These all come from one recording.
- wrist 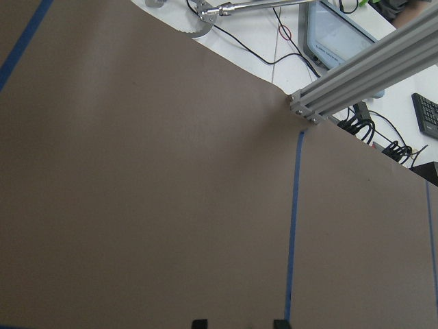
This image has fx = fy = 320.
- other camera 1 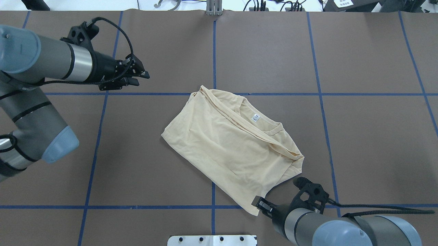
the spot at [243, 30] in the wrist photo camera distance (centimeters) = 71.7
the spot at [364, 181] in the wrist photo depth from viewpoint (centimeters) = 56.7
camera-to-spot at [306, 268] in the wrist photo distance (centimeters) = 44.1
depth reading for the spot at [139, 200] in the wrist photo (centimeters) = 32.6
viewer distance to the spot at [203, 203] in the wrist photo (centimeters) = 37.2
